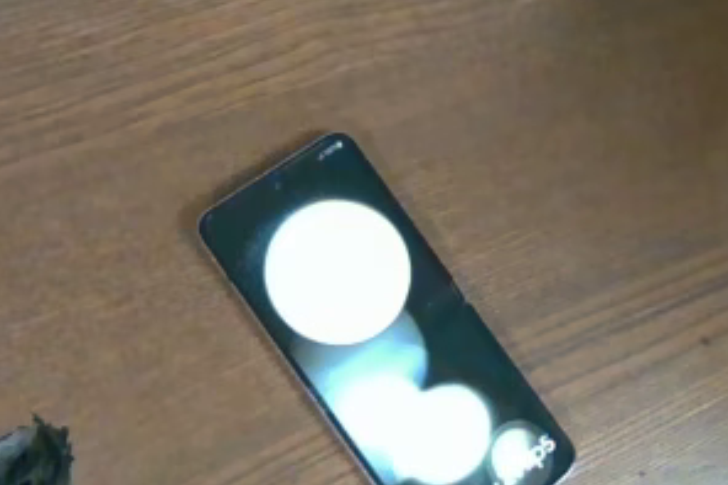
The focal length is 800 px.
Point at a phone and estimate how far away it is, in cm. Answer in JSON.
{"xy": [443, 424], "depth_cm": 31.0}
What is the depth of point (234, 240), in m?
0.308
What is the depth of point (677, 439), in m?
0.336
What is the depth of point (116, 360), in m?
0.293
